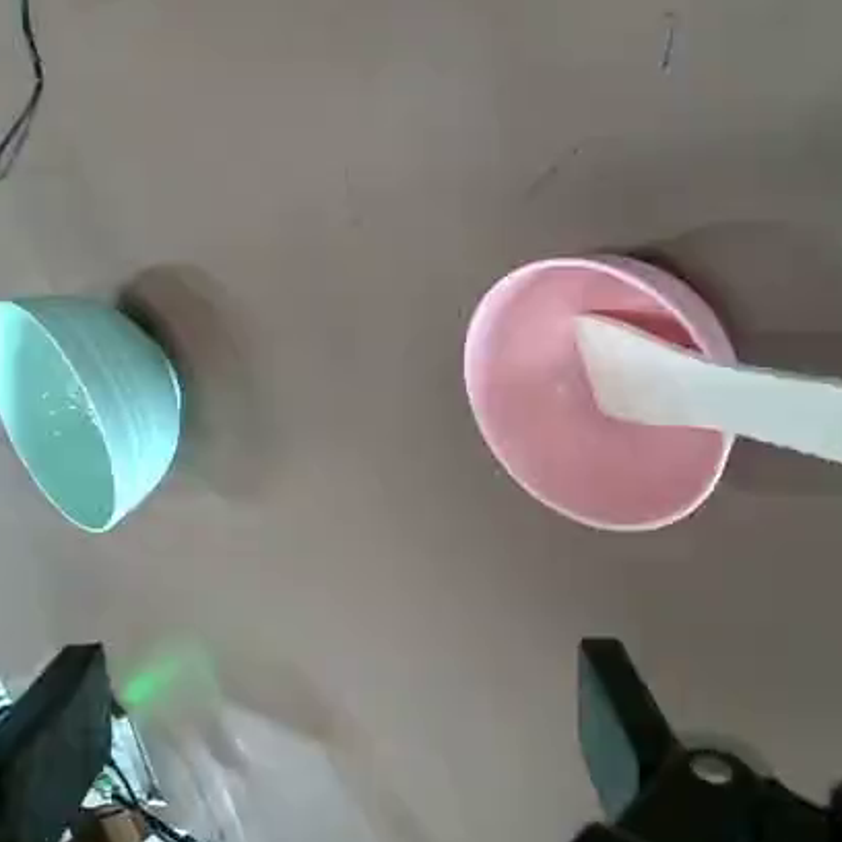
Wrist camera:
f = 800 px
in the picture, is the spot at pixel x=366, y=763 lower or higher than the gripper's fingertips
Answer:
The spot at pixel x=366, y=763 is lower in the picture.
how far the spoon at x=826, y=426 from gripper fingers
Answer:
About 16.3 cm straight-line.
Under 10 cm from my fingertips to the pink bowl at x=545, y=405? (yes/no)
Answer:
no
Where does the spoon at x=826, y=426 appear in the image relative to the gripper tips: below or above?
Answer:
In the image, the spoon at x=826, y=426 is above the gripper tips.
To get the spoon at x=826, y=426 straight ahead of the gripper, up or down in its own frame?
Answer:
Move up.
